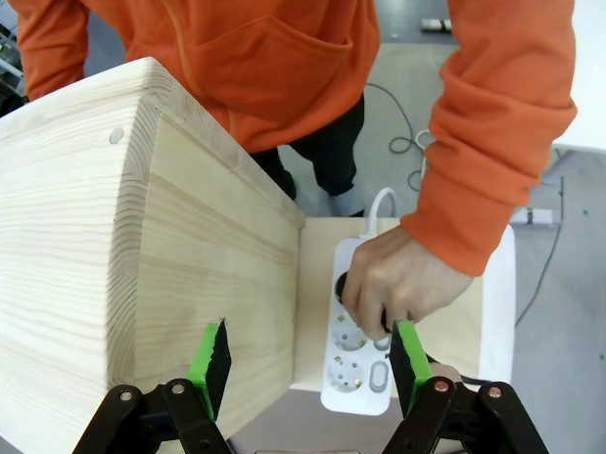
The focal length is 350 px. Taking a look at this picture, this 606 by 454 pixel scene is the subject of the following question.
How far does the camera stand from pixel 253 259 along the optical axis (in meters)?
0.265

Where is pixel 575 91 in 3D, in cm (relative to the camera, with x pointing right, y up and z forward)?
(43.9, 22.3, 42.0)

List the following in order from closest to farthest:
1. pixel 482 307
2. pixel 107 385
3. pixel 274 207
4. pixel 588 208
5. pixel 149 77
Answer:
pixel 107 385 < pixel 149 77 < pixel 274 207 < pixel 482 307 < pixel 588 208

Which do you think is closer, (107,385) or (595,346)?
(107,385)

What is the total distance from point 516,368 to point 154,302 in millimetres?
1365

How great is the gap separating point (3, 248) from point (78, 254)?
0.230ft

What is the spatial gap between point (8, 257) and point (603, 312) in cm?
167.6

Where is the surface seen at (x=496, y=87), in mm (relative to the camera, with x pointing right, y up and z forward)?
(120, 87, 184)

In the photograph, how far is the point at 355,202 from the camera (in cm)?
134.1

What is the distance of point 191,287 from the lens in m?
0.176

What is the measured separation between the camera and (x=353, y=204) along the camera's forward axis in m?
1.332

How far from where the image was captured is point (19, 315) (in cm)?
12.9

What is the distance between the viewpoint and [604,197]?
3.718 ft

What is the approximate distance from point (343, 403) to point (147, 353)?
0.242 metres

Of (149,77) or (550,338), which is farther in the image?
(550,338)

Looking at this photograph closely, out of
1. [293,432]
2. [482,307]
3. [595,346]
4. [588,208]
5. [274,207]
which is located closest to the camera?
[274,207]

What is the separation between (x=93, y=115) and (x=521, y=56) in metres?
0.237

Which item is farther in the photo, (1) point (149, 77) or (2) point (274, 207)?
(2) point (274, 207)

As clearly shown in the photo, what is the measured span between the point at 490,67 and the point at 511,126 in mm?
40

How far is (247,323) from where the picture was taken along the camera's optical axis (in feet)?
0.822

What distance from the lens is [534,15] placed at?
0.151 m

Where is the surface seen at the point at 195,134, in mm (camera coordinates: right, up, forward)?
(-55, 48, 172)

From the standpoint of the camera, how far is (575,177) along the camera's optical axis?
46.76 inches
